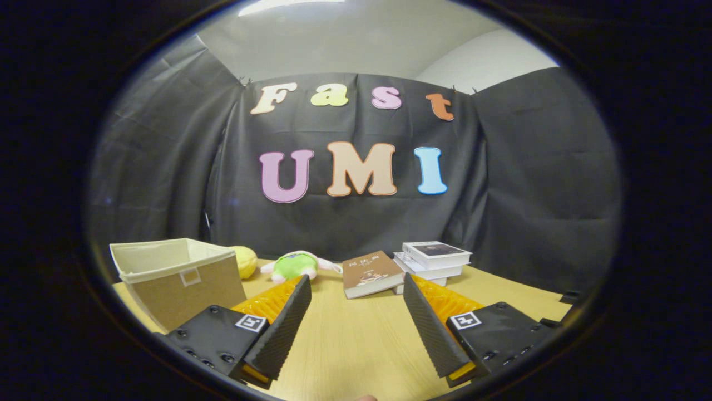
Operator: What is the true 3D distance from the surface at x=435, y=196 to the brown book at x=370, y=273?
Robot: About 0.671 m
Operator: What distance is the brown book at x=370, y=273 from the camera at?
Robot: About 0.508 m
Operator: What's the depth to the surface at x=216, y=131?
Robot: About 0.772 m
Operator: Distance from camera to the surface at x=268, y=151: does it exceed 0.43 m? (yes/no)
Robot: Yes
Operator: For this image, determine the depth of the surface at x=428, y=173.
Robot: About 0.961 m
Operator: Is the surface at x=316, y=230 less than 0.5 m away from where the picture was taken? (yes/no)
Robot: No
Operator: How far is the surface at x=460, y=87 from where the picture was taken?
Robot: About 1.034 m
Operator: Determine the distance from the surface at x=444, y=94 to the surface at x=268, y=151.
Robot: About 1.299 m
